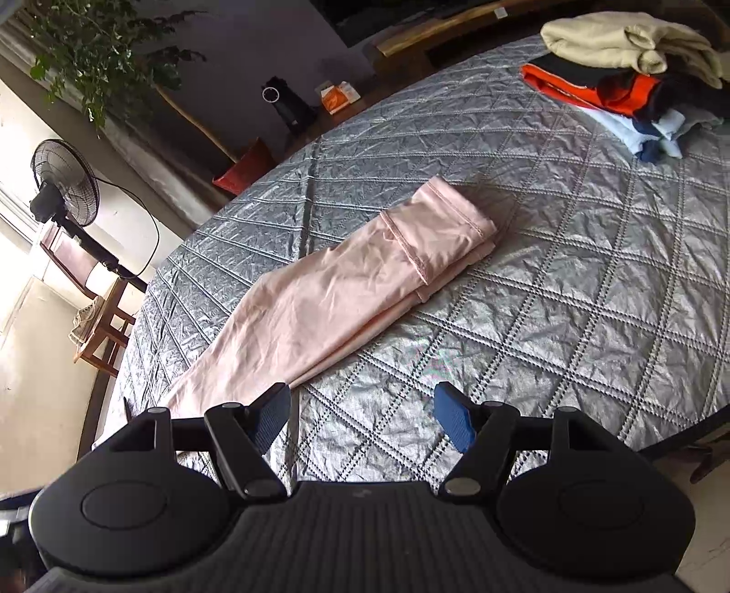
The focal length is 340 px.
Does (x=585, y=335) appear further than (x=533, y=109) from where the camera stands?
No

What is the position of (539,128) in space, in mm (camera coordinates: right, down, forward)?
(164, -165, 250)

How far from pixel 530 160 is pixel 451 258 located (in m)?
0.12

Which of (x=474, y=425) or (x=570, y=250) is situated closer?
(x=474, y=425)

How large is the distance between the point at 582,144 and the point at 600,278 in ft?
0.45

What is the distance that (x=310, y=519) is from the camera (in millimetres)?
48

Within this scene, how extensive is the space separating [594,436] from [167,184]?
58.05 inches

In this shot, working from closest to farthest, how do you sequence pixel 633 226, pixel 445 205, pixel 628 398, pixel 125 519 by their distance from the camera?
pixel 125 519 → pixel 628 398 → pixel 633 226 → pixel 445 205

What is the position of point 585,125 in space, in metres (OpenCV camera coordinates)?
(0.197, -0.161, 0.219)

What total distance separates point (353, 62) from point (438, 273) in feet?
4.52

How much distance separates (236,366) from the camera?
0.975 ft

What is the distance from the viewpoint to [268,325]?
0.30m

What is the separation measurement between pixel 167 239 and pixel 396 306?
54.66 inches

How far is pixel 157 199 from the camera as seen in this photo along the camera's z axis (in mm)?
1192

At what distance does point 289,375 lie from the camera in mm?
250

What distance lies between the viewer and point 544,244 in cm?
19.1

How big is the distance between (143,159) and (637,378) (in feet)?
4.85

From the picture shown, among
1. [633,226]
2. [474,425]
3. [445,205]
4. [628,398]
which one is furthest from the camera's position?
[445,205]

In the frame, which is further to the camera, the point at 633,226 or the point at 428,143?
the point at 428,143

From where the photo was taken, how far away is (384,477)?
0.17 m

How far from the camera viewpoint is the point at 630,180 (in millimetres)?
170

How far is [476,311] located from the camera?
19.6 centimetres

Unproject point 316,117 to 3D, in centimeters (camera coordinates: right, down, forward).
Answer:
(-17.5, -75.1, 118.2)
